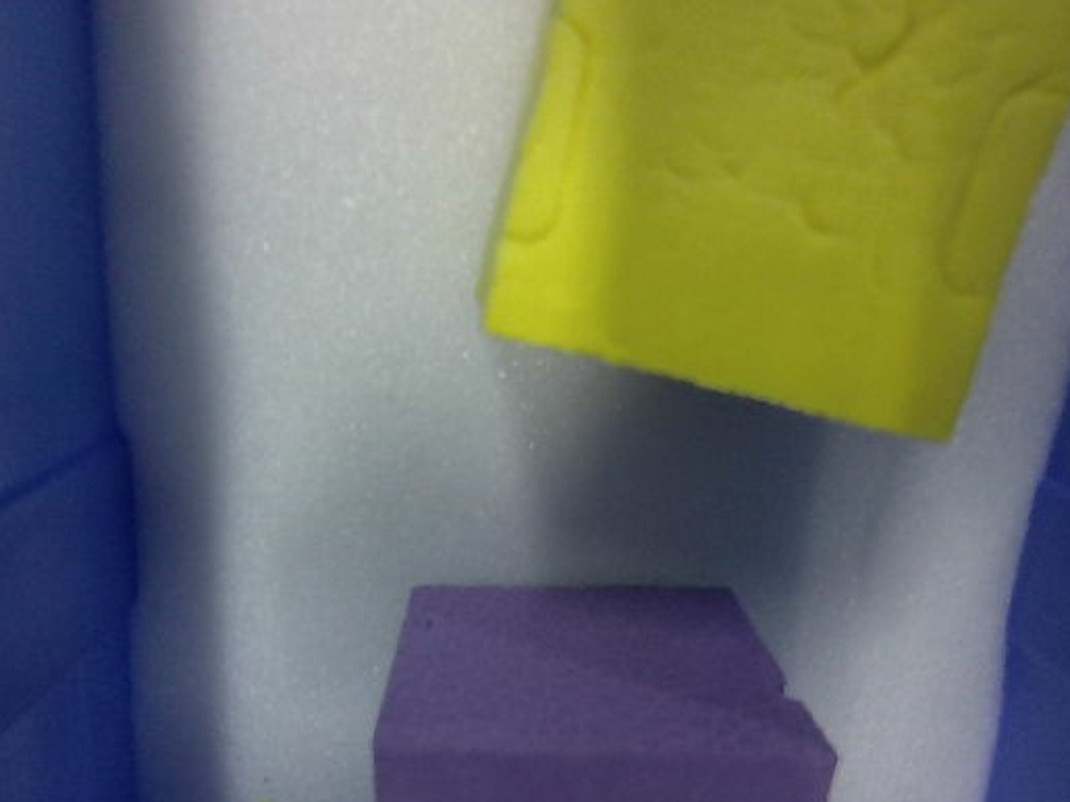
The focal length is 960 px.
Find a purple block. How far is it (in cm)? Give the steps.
Pixel: (599, 790)
Edge pixels: (377, 792), (827, 792)
Size in the image = 827 - 377 = 450 px
Physical size ≈ 6.2 cm
Depth = focal length · physical size / size in the image = 960 · 6.2 / 450 = 13.2 cm
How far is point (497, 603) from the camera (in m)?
0.178
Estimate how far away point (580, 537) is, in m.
0.184
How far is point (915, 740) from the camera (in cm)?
19.6
